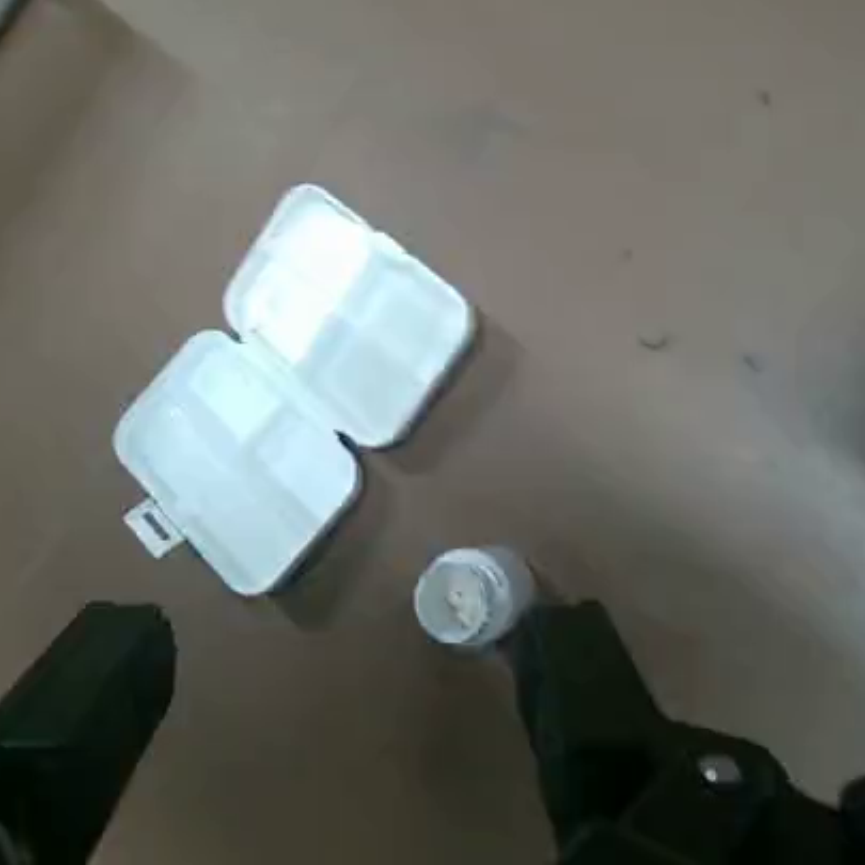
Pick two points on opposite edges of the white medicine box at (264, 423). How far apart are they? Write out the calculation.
True span: about 15.4 cm
Opposite edges: (184, 534), (397, 243)
Span in the image = sqrt((397 - 184)^2 + (534 - 243)^2) = 361 px
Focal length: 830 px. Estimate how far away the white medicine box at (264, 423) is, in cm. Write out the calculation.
Distance from the camera = focal length * true span / span in the image = 830 * 15.4 / 361 = 35.4 cm
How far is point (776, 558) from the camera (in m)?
0.286
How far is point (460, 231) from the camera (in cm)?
35.5
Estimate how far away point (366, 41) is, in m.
0.392
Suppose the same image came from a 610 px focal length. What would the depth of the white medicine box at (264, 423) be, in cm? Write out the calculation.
Distance from the camera = focal length * true span / span in the image = 610 * 15.4 / 361 = 26.0 cm
